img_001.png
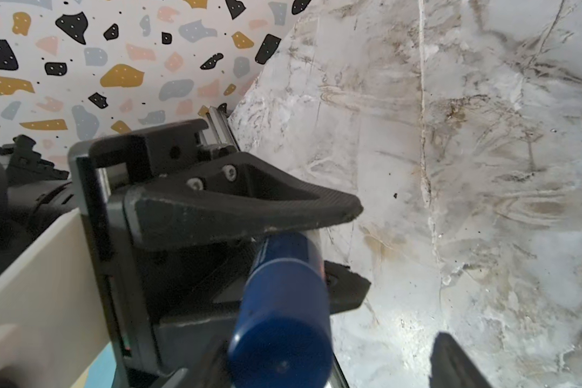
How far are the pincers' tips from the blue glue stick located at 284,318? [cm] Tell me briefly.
Estimated at 1.8cm.
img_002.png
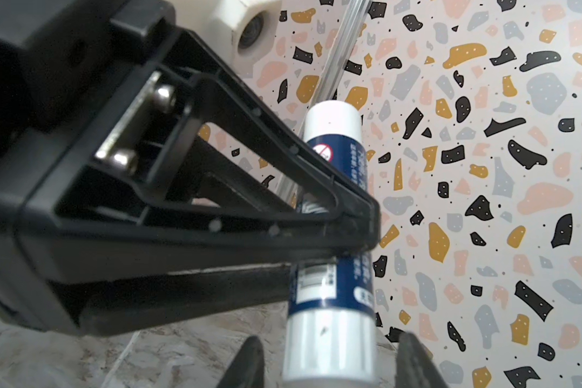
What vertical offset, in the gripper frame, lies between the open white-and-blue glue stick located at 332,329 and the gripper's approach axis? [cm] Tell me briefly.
Shift 0.7cm up to line up.
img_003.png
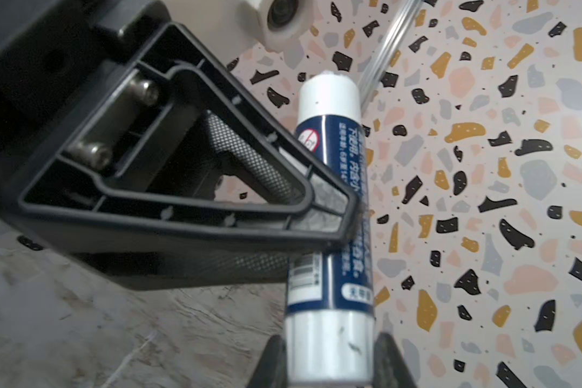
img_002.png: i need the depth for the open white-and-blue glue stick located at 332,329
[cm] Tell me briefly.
9.2cm, roughly.
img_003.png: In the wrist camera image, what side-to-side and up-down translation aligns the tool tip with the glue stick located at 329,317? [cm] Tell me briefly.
Move the gripper 0.1cm right and 1.1cm up.
